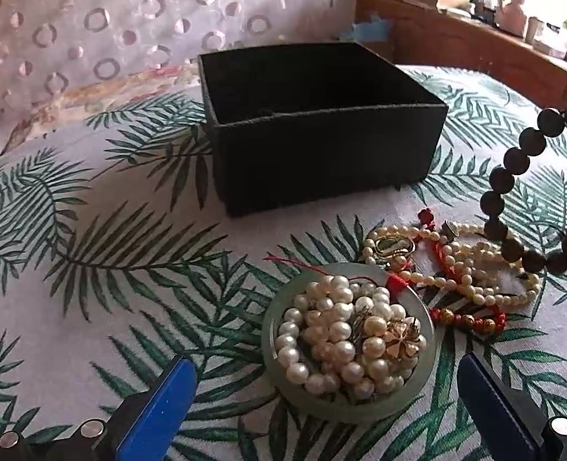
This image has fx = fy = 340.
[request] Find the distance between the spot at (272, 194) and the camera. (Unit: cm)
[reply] It's about 17.7 cm away.
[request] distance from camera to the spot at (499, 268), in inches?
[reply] Around 6.0 in.
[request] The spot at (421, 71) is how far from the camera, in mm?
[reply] The depth is 368 mm.
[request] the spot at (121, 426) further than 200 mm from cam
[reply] No.
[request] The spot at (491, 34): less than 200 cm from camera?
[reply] Yes.
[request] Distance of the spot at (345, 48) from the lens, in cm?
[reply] 24.4 cm or so.
